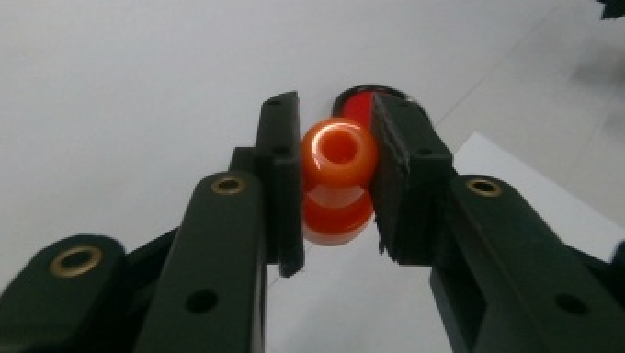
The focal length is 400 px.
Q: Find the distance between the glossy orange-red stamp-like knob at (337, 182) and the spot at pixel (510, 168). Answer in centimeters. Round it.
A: I'd say 21 centimeters.
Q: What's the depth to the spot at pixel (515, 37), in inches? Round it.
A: It's roughly 15 inches from the lens.
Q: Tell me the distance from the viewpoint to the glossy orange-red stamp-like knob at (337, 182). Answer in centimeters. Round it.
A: Close to 10 centimeters.
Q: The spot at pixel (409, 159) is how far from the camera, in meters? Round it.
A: Estimated at 0.08 meters.
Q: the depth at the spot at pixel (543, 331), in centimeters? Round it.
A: The spot at pixel (543, 331) sits about 5 centimeters away.
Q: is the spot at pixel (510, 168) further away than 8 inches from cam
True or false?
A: true
